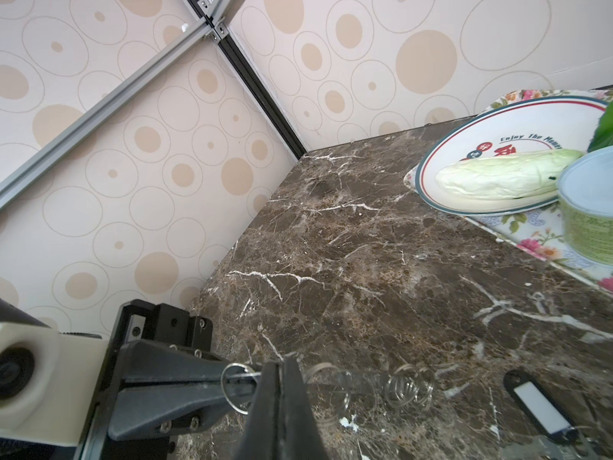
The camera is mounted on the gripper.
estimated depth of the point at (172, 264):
662 mm.
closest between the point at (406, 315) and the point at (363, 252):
The point at (406, 315).
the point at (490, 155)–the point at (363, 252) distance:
213 mm.
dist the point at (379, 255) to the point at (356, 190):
179 mm.
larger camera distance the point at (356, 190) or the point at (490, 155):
The point at (356, 190).
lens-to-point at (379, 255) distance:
390 mm.
